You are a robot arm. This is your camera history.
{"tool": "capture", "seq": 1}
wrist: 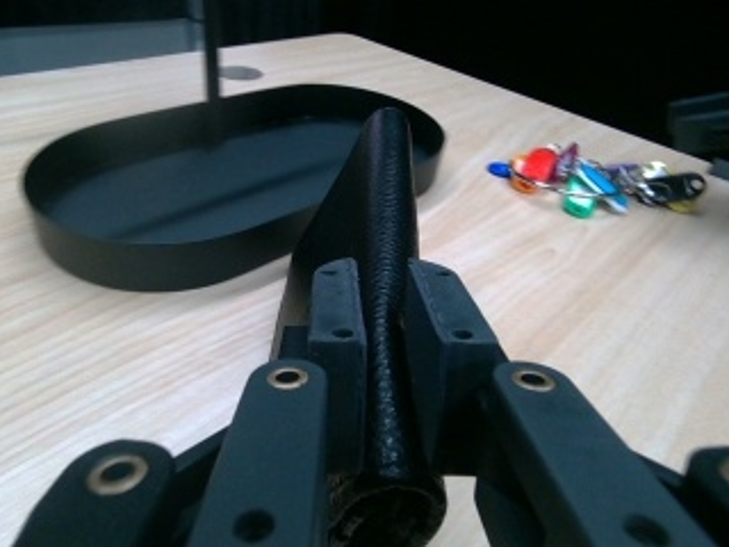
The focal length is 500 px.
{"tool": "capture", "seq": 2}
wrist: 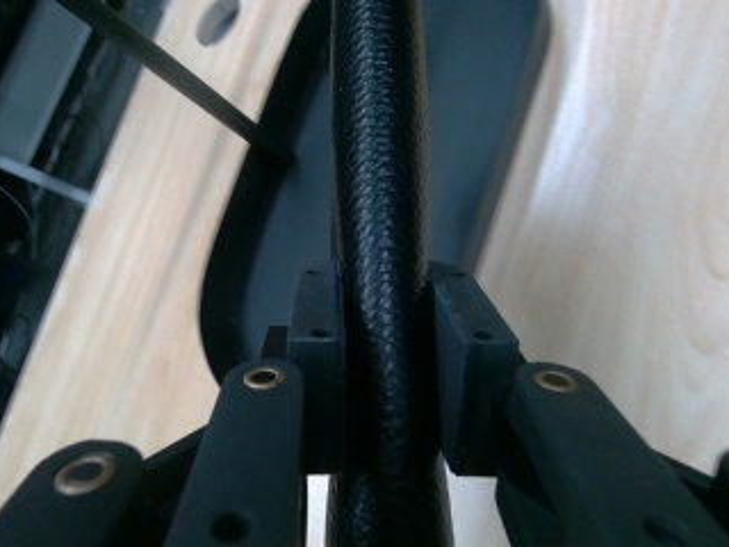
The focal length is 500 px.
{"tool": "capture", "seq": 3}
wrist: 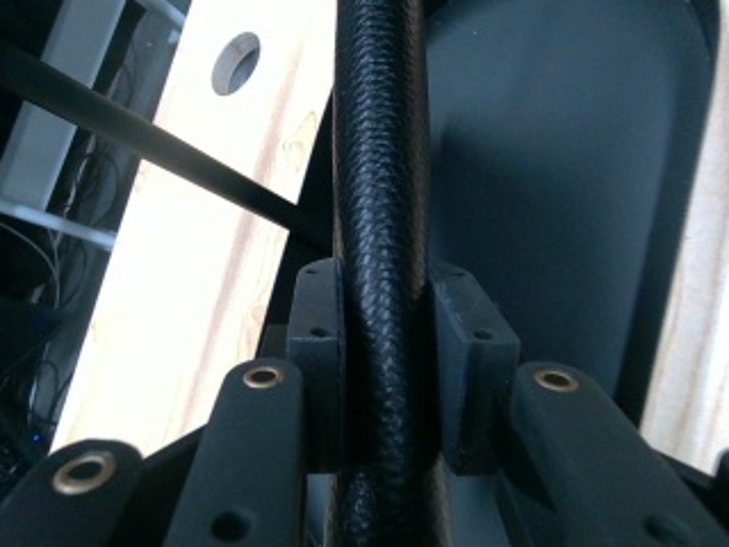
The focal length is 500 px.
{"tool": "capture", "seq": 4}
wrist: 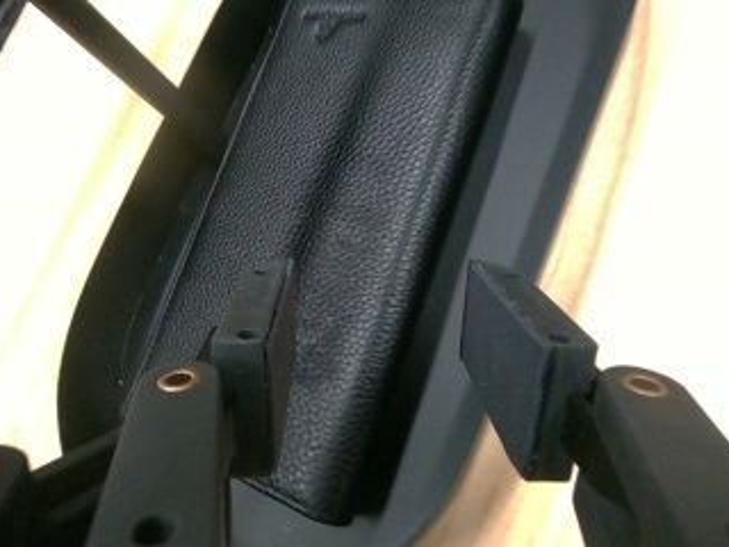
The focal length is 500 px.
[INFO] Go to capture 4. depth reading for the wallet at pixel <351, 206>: 169 millimetres
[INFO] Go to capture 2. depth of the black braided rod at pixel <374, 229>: 96 millimetres
